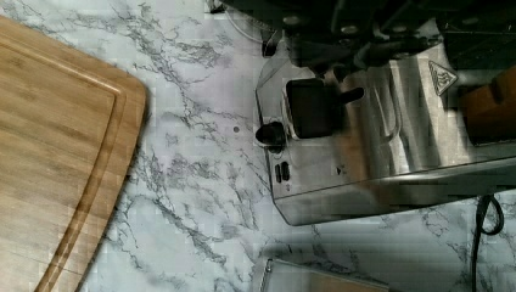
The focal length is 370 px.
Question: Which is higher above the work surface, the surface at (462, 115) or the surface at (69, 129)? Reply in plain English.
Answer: It's the surface at (462, 115).

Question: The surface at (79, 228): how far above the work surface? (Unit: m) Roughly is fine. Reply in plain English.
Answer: Its height is 0.02 m.

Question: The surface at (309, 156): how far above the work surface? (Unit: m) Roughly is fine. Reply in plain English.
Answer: Its height is 0.11 m.

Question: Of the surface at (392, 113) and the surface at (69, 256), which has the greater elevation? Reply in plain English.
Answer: It's the surface at (392, 113).

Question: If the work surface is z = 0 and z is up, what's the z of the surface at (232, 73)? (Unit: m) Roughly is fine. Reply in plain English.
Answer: It's 0.00 m up.

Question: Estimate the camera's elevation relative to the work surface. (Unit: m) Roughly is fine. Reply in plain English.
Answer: The camera is at 0.35 m.

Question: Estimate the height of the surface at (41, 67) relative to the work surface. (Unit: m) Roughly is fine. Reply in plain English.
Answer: It's 0.02 m up.

